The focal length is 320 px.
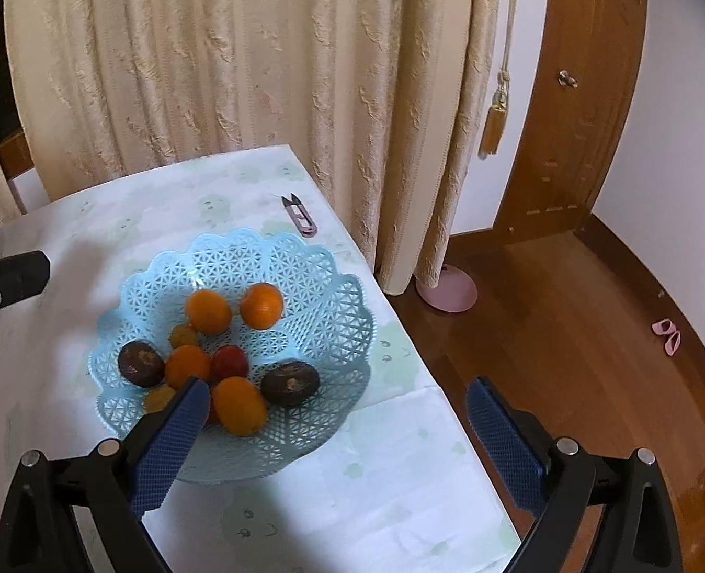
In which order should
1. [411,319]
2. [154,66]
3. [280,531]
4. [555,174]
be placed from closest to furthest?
[280,531] < [154,66] < [411,319] < [555,174]

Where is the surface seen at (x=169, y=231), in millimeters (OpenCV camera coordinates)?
(-234, -71, 360)

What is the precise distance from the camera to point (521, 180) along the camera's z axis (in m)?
1.283

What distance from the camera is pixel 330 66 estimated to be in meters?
0.609

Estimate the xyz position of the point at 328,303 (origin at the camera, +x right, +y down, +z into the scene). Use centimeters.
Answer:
(-1.9, 1.3, 25.7)

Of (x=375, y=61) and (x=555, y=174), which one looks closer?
(x=375, y=61)

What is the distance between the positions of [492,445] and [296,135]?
33.30 inches

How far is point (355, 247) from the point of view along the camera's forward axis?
35.7cm

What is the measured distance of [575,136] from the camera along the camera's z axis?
3.956ft

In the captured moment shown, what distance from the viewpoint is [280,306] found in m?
0.255

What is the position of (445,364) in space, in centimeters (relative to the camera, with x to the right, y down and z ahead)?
(33.0, 27.6, 108.2)

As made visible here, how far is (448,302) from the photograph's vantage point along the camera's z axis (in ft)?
4.136

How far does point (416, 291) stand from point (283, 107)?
0.880 meters

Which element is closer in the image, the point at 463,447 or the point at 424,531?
the point at 424,531

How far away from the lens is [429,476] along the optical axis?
190 millimetres

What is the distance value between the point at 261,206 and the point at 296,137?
47.8 centimetres

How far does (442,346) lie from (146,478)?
115.7 centimetres

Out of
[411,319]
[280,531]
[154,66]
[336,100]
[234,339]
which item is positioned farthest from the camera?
[411,319]

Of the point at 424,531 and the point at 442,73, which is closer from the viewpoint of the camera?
the point at 424,531

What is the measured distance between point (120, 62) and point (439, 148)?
0.858 metres

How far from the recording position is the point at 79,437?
0.566 feet

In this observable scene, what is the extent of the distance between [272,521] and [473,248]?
4.931ft

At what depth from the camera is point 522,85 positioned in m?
0.905
